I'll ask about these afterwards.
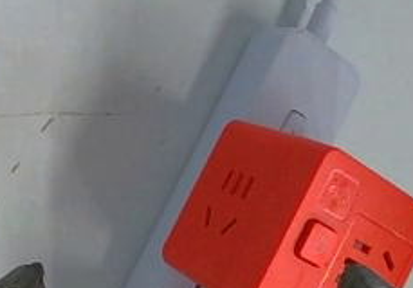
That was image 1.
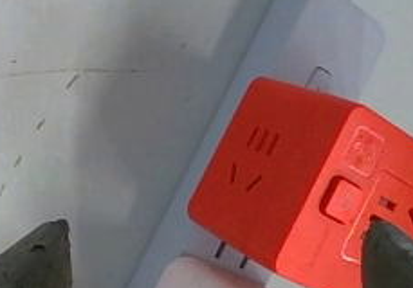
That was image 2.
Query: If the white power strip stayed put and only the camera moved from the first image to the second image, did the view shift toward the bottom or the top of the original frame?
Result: the bottom
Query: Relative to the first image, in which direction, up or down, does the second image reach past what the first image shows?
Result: down
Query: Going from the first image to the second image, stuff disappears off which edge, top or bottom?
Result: top
